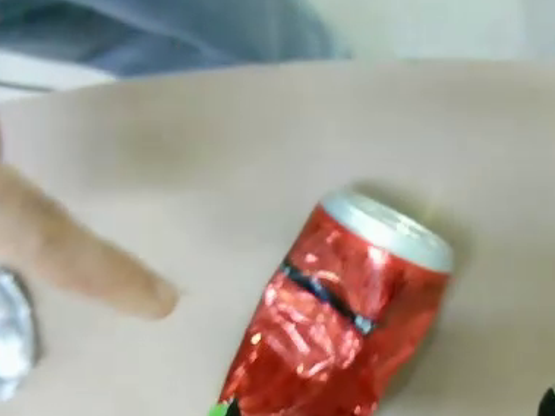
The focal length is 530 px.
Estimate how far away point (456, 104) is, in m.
0.190
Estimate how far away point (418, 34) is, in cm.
102.9
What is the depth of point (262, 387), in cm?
17.1
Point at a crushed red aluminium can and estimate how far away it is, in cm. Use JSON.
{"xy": [352, 301], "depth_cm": 16.2}
